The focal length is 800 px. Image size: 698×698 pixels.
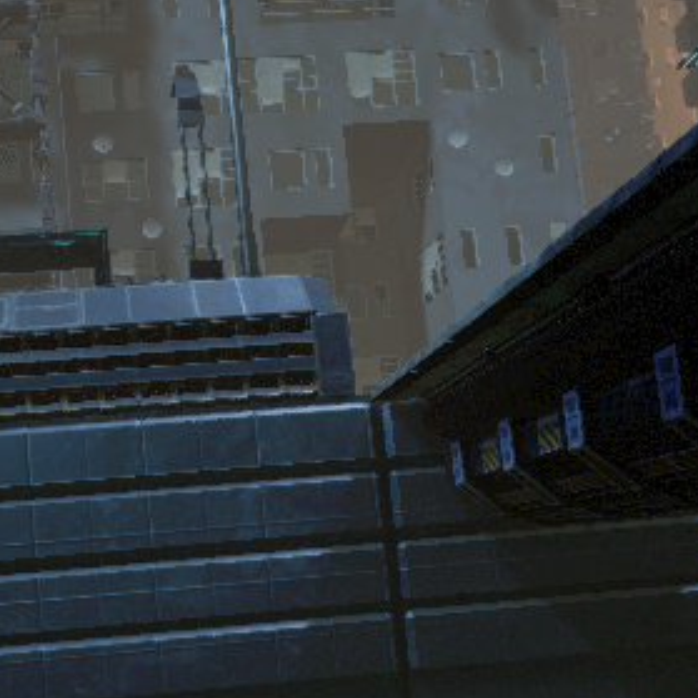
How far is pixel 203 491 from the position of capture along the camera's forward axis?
10186 millimetres

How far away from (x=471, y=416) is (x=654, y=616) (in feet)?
13.1

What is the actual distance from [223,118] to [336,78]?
157 inches

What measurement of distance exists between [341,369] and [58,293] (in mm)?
4185

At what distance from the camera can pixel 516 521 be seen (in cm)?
1092

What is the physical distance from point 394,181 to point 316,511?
79.5 ft

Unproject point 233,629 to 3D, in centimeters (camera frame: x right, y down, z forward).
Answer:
(-143, 360, 982)

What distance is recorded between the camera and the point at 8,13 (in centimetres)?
2423

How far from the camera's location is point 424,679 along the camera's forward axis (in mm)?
10434

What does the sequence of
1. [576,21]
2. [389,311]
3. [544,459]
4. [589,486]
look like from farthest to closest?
[576,21]
[389,311]
[544,459]
[589,486]

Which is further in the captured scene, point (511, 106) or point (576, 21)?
point (576, 21)

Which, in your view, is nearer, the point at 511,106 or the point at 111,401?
the point at 111,401

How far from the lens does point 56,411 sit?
10335 millimetres

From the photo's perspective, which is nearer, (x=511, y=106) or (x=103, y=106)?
(x=103, y=106)

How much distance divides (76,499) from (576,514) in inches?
244

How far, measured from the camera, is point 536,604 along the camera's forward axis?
10.9 meters

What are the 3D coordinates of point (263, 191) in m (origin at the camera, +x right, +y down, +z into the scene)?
(-2.91, -4.87, 27.41)

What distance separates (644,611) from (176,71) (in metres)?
23.0

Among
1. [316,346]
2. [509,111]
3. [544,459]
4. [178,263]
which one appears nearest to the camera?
[544,459]

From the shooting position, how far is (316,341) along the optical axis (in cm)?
1151

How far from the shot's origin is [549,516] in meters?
10.2

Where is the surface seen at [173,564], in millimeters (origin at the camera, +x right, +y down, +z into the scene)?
(-2219, 2759, 9854)

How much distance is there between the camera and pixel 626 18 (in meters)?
65.1
